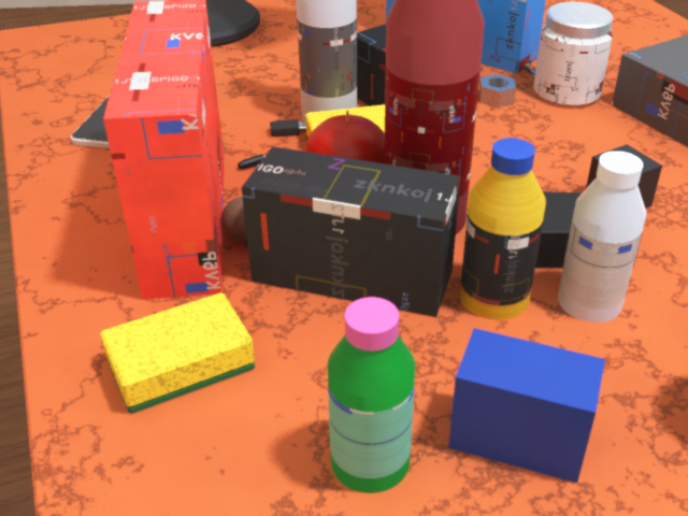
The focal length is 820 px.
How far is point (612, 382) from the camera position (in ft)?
1.905

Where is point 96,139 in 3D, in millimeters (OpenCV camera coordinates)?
(-252, -121, 847)

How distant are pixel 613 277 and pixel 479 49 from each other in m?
0.202

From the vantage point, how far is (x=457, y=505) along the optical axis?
0.502 meters

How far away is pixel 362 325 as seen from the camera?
44.7 cm

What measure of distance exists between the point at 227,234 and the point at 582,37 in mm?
440

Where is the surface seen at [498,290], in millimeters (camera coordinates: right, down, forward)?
(117, 25, 617)

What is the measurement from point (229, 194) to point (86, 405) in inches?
10.69

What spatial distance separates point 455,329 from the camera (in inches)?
24.69

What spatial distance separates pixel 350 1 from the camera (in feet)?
2.619

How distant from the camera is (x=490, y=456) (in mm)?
527

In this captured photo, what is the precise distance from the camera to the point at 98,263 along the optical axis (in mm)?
698

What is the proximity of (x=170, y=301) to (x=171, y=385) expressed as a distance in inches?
4.21

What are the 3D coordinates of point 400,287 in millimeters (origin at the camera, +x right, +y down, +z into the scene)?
(44, 23, 630)

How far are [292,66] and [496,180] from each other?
491 mm

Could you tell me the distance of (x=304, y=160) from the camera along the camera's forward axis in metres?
0.647

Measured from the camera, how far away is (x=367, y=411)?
0.464m
